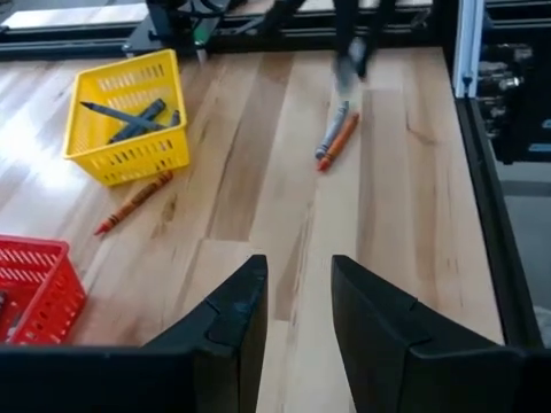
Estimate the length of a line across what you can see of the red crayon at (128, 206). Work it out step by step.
True size ≈ 9.2 cm
Opposite edges: (96, 234), (171, 171)
Size in the image = √((171 - 96)² + (234 - 171)²) = 98 px
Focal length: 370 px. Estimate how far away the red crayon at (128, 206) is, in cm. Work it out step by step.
Distance = focal length × true size / size in the image = 370 × 9.2 / 98 = 34.7 cm
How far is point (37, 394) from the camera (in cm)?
3.4
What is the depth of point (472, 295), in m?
0.259
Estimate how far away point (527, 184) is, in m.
1.346
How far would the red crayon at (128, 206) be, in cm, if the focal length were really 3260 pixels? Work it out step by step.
Distance = focal length × true size / size in the image = 3260 × 9.2 / 98 = 306.0 cm
